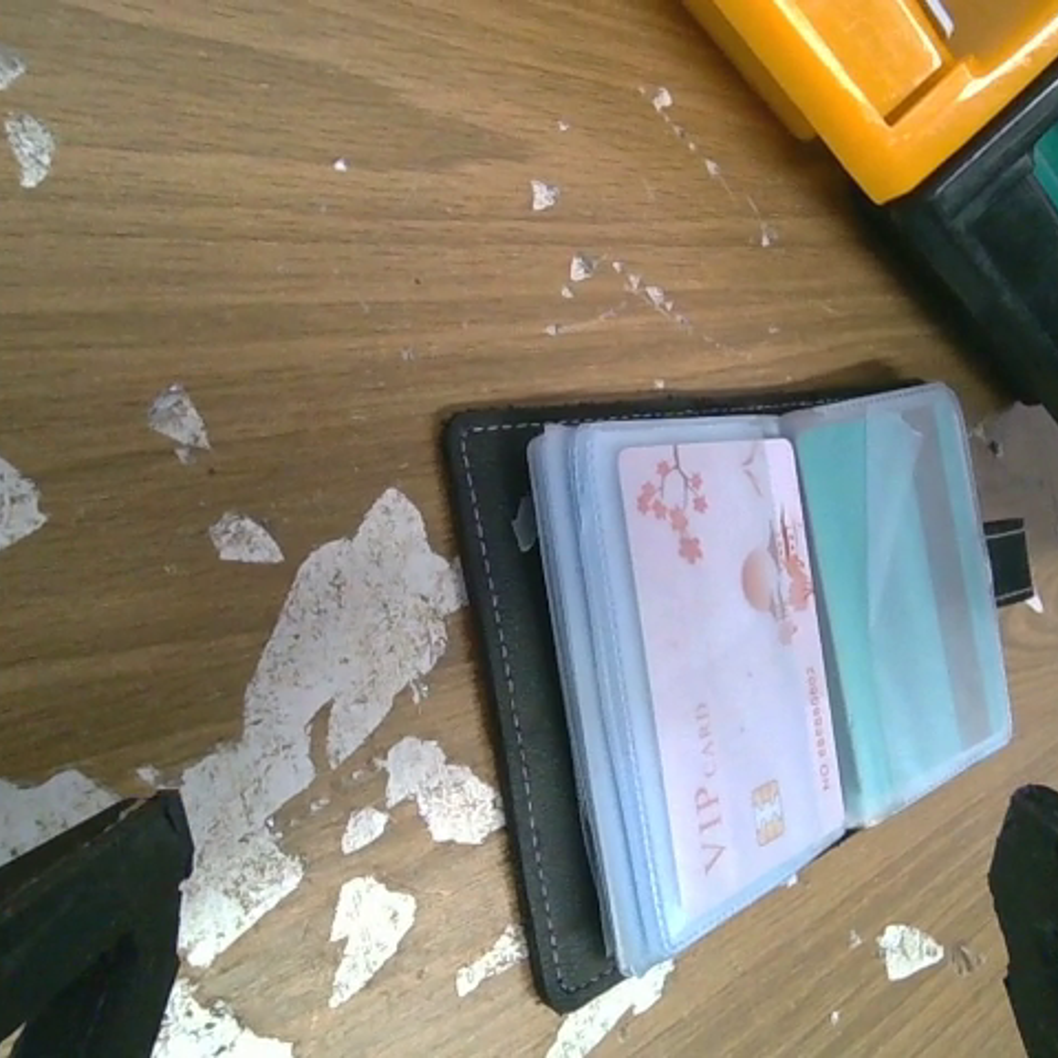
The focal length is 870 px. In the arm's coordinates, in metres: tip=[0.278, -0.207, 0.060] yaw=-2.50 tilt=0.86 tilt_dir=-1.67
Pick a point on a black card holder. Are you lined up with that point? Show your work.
Black card holder: at (488, 472)
Going straight down, the gripper lands at: (386, 795)
Offset right in the image ≈ 0.014 m
Offset up in the image ≈ 0.053 m
Image right, in the arm's axes = (cos(yaw), sin(yaw)) = (cos(-2.50), sin(-2.50)) = (-0.801, -0.598)
Image up, in the arm's axes = (-sin(yaw), cos(yaw)) = (0.598, -0.801)
Move = offset right · image right + offset up · image up = 0.014 · (-0.801, -0.598) + 0.053 · (0.598, -0.801) = (0.020, -0.051) m
New position = tip + move = (0.278, -0.207) + (0.020, -0.051) = (0.298, -0.258) m
Distance to move = √(0.020² + (-0.051)²) = 0.055 m
Lined up (within 0.02 m)? 0.055 ≥ 0.02, so no
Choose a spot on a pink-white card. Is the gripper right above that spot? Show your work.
Pink-white card: at (719, 549)
Going straight down, the gripper lands at: (386, 795)
Offset right in the image ≈ 0.063 m
Offset up in the image ≈ 0.043 m
Image right, in the arm's axes = (cos(yaw), sin(yaw)) = (cos(-2.50), sin(-2.50)) = (-0.801, -0.598)
Image up, in the arm's axes = (-sin(yaw), cos(yaw)) = (0.598, -0.801)
Move = offset right · image right + offset up · image up = 0.063 · (-0.801, -0.598) + 0.043 · (0.598, -0.801) = (-0.025, -0.072) m
New position = tip + move = (0.278, -0.207) + (-0.025, -0.072) = (0.253, -0.279) m
Distance to move = √((-0.025)² + (-0.072)²) = 0.076 m
Lined up (within 0.02 m)? 0.076 ≥ 0.02, so no
